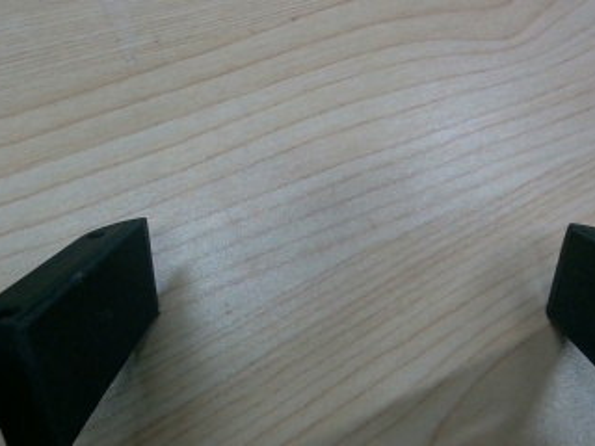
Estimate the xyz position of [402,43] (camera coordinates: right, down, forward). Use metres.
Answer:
(0.041, -0.071, 0.156)

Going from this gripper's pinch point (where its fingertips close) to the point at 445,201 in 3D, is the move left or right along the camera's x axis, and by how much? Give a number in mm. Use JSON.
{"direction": "right", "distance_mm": 34}

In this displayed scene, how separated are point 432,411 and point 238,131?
0.105 metres

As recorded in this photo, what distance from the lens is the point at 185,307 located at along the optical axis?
117 millimetres

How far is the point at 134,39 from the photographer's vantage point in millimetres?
155

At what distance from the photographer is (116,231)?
8.1 centimetres

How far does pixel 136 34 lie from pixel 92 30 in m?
0.017

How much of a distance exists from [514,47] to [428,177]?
0.073m

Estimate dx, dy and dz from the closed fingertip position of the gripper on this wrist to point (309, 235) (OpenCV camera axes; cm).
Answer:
(-1.1, -0.3, 1.3)

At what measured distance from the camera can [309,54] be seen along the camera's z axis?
0.504ft

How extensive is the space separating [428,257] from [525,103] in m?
0.075

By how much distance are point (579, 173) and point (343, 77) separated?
3.55 inches

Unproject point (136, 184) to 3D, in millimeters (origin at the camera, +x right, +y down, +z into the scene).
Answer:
(-52, -12, 131)

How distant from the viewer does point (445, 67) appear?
152mm

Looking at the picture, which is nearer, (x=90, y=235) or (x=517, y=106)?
(x=90, y=235)

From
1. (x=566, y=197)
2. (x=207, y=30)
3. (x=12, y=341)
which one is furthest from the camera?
(x=207, y=30)

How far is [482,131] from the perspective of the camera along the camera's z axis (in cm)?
14.1

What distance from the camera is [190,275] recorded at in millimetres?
120

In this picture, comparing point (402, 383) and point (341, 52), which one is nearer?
point (402, 383)

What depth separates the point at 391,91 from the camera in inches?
5.78

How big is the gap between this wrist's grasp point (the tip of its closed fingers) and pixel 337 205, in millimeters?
21

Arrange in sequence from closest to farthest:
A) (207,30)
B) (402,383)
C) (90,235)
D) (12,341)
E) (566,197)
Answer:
(12,341), (90,235), (402,383), (566,197), (207,30)

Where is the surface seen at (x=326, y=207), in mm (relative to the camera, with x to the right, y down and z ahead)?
(9, -5, 129)

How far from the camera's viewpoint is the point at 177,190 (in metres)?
0.131

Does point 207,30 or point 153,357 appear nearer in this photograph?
point 153,357

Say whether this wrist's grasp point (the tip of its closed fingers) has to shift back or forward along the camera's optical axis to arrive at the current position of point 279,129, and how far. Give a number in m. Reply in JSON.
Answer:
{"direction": "forward", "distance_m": 0.028}

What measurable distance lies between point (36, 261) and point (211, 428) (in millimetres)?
71
